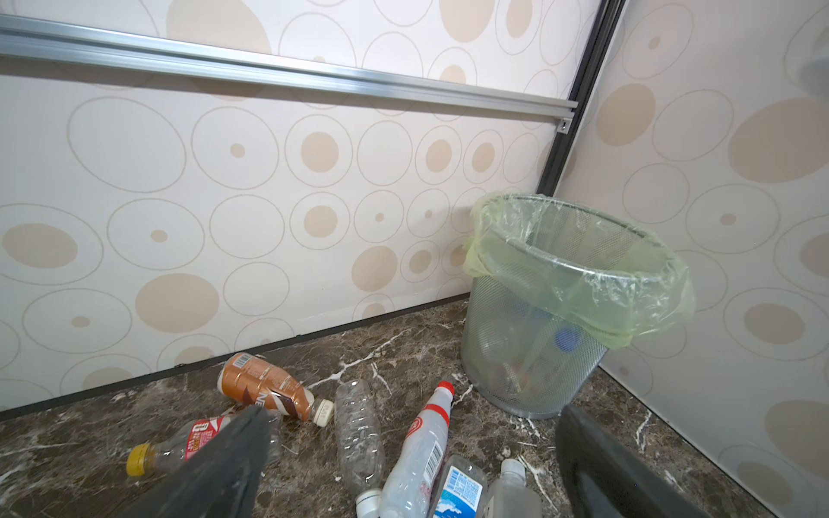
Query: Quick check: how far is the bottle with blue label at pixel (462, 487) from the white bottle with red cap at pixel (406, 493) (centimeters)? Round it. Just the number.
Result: 7
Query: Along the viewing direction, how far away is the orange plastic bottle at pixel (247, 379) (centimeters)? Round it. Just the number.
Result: 41
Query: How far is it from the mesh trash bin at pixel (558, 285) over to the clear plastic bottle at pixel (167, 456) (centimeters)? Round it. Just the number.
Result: 49
